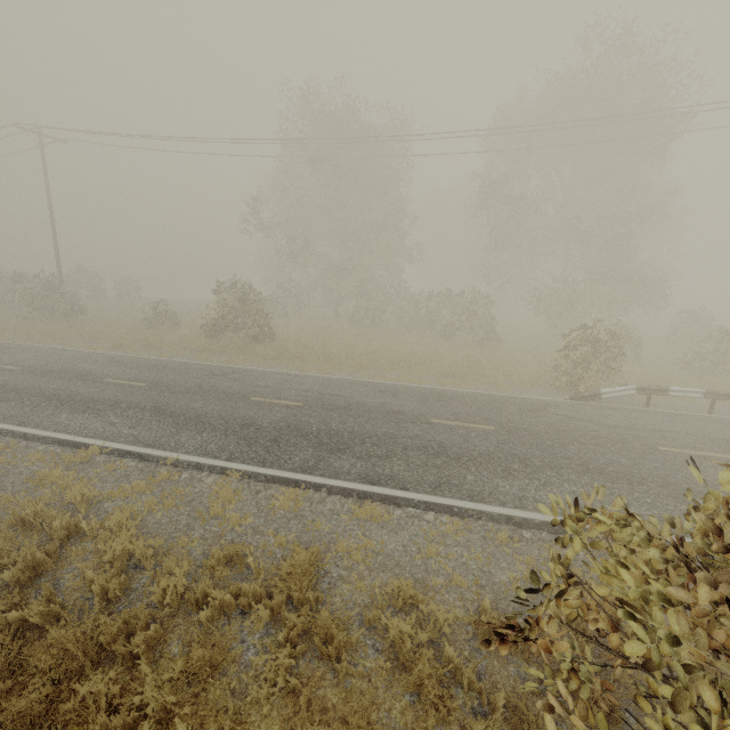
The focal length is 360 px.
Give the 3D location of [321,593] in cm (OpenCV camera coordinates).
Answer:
(-61, 316, 504)

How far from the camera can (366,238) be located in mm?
24875

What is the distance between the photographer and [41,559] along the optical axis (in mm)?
5379

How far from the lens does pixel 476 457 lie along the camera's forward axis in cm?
873

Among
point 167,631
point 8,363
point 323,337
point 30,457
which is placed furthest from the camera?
point 323,337

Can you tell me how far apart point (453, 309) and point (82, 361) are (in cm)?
1893

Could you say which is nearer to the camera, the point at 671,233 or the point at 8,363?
the point at 8,363

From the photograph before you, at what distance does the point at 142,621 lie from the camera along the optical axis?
4535mm

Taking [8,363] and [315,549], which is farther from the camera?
[8,363]

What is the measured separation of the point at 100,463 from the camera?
8.35 meters

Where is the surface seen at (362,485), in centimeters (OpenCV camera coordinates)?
(-6, 252, 764)

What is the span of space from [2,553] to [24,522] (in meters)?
0.96

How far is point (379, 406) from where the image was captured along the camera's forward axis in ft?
38.2

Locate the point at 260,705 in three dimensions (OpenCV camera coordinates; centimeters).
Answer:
(-115, 375, 402)

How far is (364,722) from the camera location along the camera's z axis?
3502mm

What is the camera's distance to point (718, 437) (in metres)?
10.3

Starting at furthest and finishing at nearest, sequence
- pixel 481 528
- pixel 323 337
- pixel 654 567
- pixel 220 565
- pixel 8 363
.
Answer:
pixel 323 337
pixel 8 363
pixel 481 528
pixel 220 565
pixel 654 567

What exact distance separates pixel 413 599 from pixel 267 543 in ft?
8.42

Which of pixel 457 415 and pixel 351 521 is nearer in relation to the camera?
pixel 351 521

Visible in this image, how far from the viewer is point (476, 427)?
1037 cm

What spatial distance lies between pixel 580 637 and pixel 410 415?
6813 millimetres
